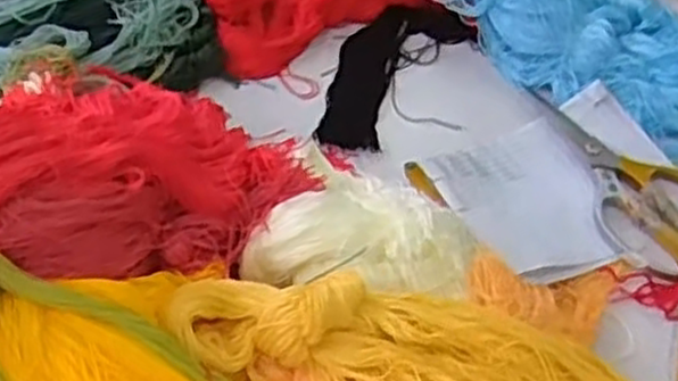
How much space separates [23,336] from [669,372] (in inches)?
17.66

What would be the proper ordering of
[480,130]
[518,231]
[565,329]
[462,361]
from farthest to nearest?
[480,130], [518,231], [565,329], [462,361]

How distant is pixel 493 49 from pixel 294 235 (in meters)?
0.329

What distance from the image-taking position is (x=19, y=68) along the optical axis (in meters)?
0.716

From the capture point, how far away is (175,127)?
0.636 m

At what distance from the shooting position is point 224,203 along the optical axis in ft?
2.028

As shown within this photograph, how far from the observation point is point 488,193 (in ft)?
2.302

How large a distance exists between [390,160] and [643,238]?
8.30 inches

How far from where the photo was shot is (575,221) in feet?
2.299

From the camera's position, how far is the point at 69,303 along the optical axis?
50.8cm

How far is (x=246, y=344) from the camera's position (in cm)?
55.6

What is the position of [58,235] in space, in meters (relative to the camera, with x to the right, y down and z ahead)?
(-0.169, 0.027, 0.512)

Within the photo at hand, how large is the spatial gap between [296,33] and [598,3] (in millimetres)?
276

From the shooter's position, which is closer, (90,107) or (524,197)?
(90,107)

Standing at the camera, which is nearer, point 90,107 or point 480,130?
point 90,107

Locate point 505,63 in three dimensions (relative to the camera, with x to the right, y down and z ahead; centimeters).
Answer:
(15.3, -11.7, 81.5)

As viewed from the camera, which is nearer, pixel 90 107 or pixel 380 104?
pixel 90 107

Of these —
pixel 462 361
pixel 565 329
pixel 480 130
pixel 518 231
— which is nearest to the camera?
pixel 462 361

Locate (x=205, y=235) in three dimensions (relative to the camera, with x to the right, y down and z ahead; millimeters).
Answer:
(-96, 33, 615)

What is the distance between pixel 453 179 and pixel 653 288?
0.565ft

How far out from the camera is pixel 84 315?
0.510m

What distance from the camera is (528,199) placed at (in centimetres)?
71.4
